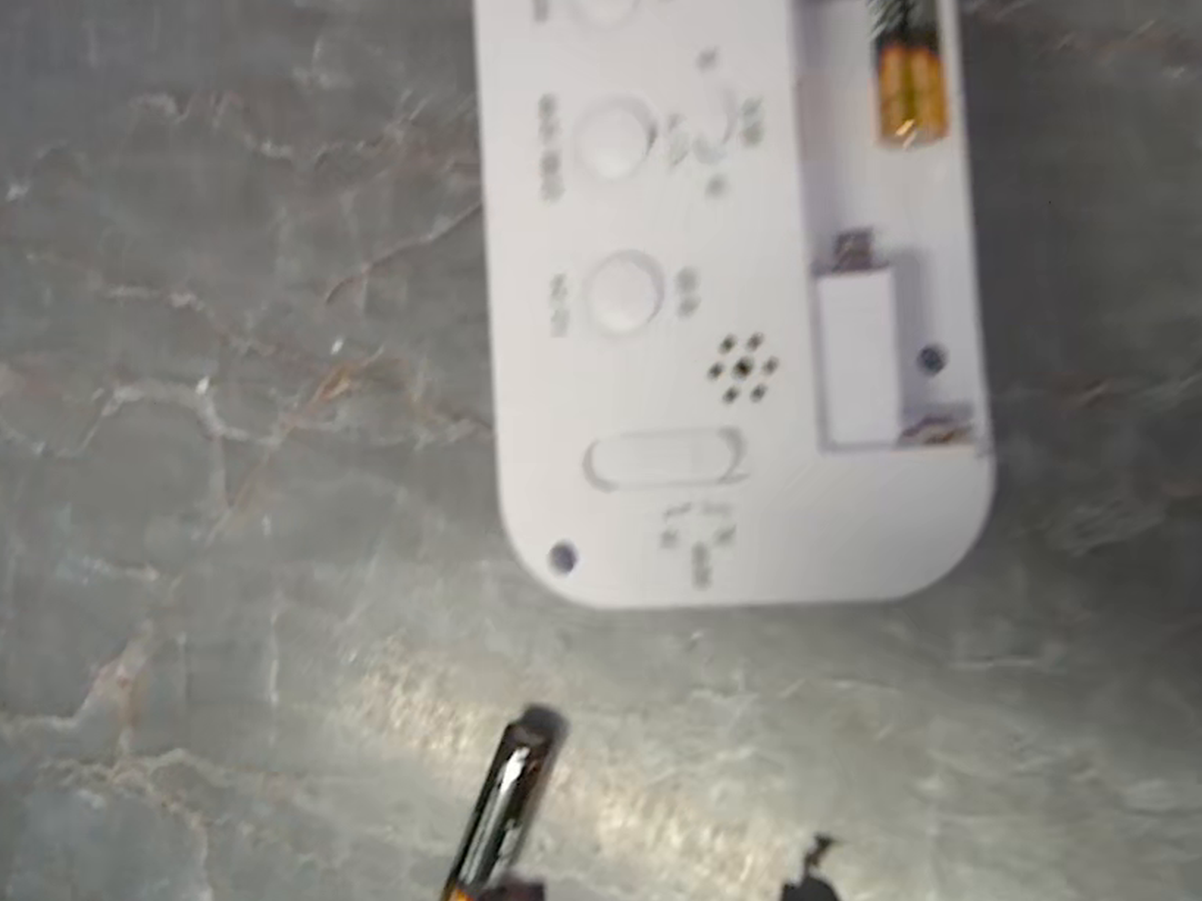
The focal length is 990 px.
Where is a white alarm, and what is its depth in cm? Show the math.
Pixel: (747, 440)
Endpoints: (481, 147), (966, 110)
Size in the image = sqrt((966 - 481)^2 + (147 - 110)^2) = 486 px
Actual size: about 7.5 cm
Distance from the camera = focal length * actual size / size in the image = 990 * 7.5 / 486 = 15.3 cm
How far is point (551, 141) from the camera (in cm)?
15.7
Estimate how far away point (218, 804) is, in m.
0.217
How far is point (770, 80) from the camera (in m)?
0.150
